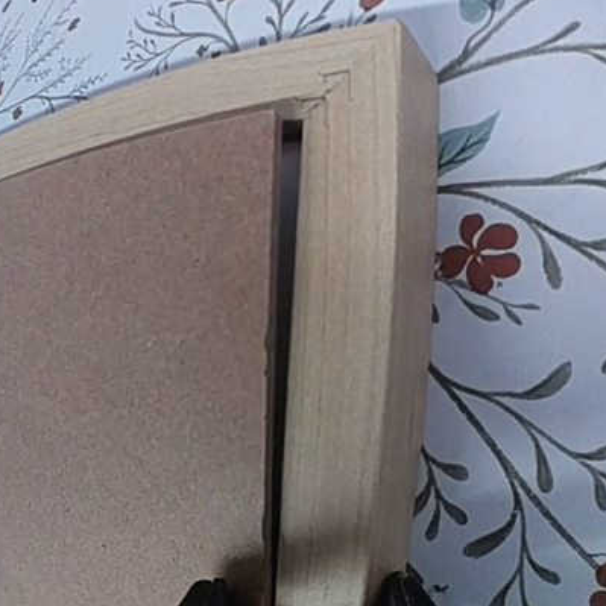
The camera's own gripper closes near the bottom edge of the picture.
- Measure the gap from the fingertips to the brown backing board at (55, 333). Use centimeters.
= 9.2
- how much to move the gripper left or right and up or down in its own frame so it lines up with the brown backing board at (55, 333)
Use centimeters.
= left: 6.6; up: 3.4
